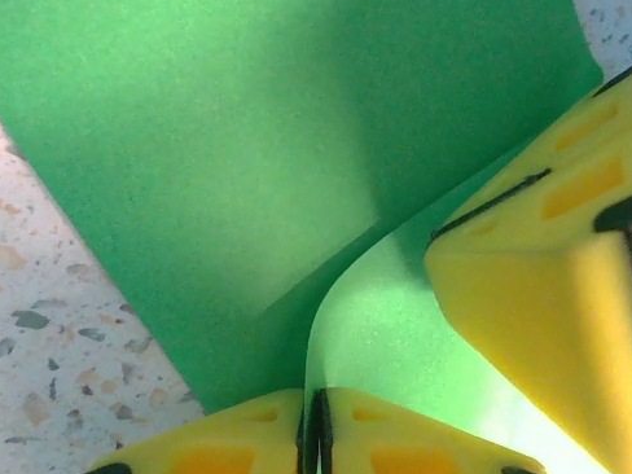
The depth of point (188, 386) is 3.4 inches.
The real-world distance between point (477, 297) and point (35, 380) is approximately 2.7 inches.
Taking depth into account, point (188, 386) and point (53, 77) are 2.1 inches apart.
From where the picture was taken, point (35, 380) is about 3.1 inches away.
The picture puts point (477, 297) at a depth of 2.8 inches.
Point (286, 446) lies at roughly 2.7 inches from the camera.
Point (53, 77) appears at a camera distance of 2.9 inches.
